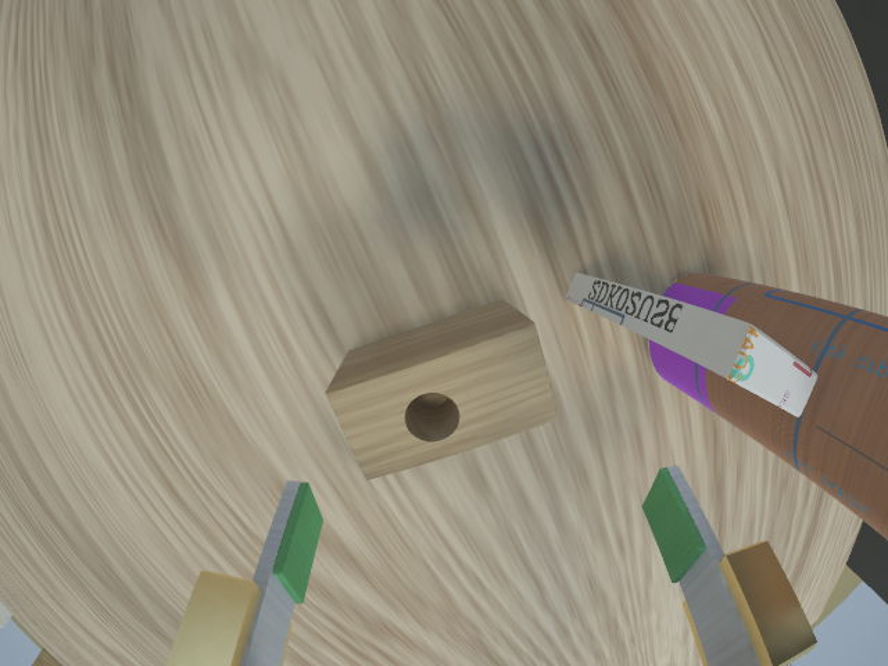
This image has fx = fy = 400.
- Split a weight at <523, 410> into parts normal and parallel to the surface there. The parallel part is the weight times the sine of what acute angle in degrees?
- approximately 0 deg
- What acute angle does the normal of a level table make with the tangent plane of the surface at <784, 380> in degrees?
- approximately 90 deg
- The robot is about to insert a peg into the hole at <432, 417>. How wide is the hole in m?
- approximately 0.016 m
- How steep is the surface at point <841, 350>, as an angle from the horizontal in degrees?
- approximately 90 deg
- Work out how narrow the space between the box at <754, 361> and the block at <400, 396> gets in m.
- approximately 0.024 m
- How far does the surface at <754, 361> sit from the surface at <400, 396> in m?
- approximately 0.089 m
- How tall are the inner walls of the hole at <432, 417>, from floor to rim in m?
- approximately 0.025 m
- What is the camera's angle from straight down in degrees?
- approximately 14 deg
